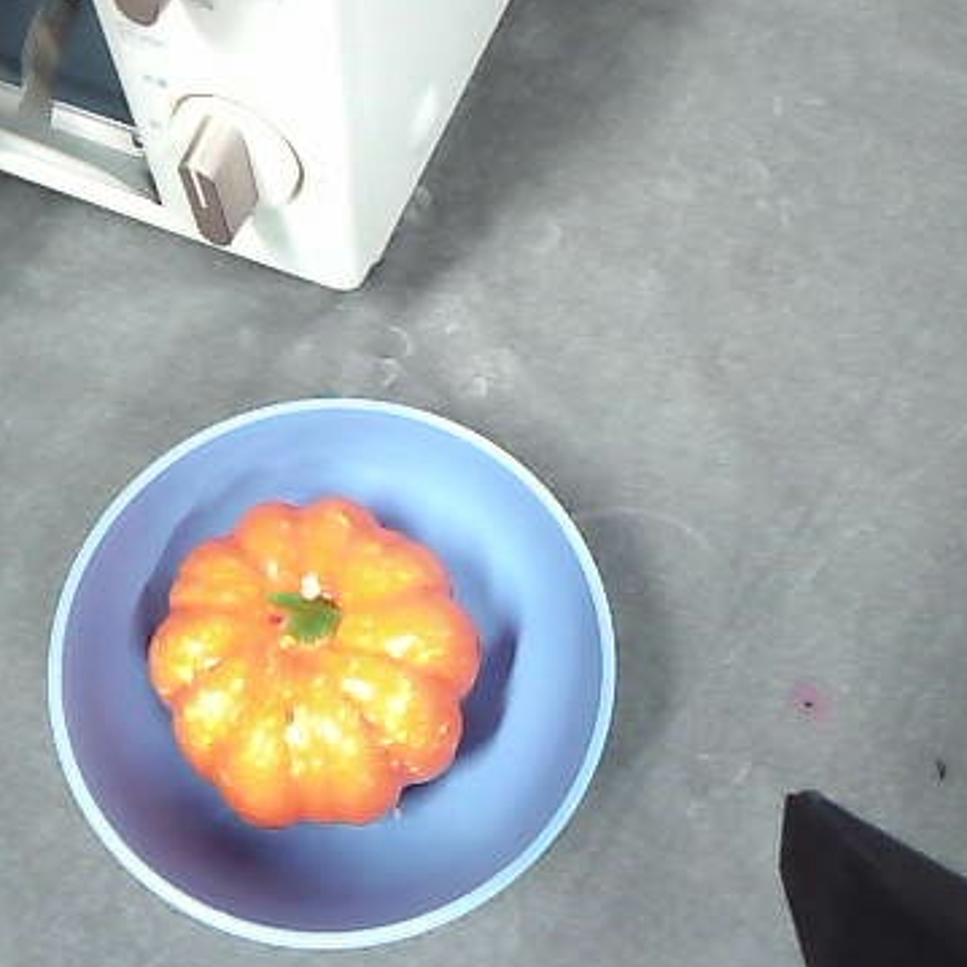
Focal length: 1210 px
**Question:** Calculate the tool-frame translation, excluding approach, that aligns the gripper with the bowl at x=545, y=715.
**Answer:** In the tool frame, pointing the fingers straight at the bowl at x=545, y=715 calls for a shift of 4.6 centimeters right and 8.2 centimeters down.

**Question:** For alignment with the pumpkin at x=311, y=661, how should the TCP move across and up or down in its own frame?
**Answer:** The sideways and vertical offset from the gripper's axis to the pumpkin at x=311, y=661 is 1.3 centimeters left and 5.7 centimeters down.

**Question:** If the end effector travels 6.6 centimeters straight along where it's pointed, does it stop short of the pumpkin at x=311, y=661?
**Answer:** yes

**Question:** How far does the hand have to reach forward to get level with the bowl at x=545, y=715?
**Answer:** In the pointing direction, the distance still to close between the jaws and the bowl at x=545, y=715 is 17.2 centimeters.

